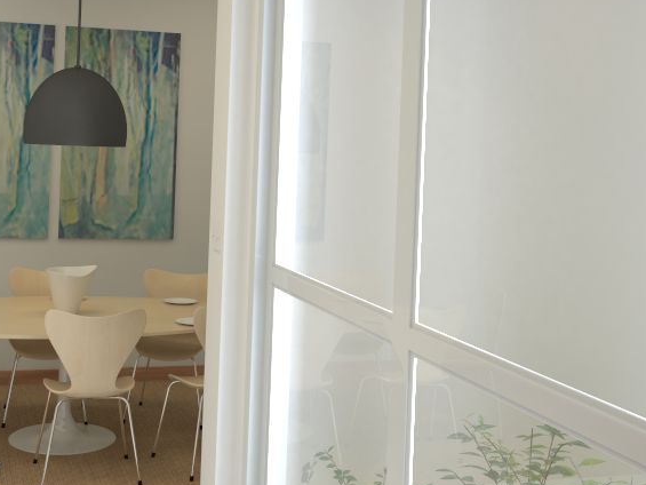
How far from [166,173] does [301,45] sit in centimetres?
362

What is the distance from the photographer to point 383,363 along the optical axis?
3.11 meters

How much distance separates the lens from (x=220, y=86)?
435cm

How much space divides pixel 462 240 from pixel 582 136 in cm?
57

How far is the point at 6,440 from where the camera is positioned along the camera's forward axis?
582 centimetres

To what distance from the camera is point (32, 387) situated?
23.1 ft

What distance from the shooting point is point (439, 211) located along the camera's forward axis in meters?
2.75

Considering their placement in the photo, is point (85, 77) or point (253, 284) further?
point (85, 77)

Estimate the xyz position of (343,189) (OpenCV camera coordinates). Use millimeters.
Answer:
(68, -179, 3413)

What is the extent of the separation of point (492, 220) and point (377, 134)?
0.74 m

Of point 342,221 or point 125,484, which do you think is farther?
point 125,484

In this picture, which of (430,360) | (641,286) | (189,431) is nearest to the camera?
(641,286)

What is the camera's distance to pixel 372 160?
3.18 meters

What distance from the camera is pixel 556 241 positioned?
2242 mm

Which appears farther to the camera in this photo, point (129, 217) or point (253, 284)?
point (129, 217)

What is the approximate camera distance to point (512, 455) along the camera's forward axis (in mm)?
2422

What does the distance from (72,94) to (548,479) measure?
3.94m

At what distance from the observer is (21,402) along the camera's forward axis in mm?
6654

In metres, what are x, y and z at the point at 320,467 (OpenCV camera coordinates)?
(-0.01, 0.78, 3.62)

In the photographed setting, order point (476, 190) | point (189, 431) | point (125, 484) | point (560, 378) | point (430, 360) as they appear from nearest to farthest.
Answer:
point (560, 378)
point (476, 190)
point (430, 360)
point (125, 484)
point (189, 431)

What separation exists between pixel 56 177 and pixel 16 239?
1.68ft

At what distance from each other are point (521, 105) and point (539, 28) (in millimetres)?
184

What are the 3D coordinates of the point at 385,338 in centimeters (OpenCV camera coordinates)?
(18, 28, 306)
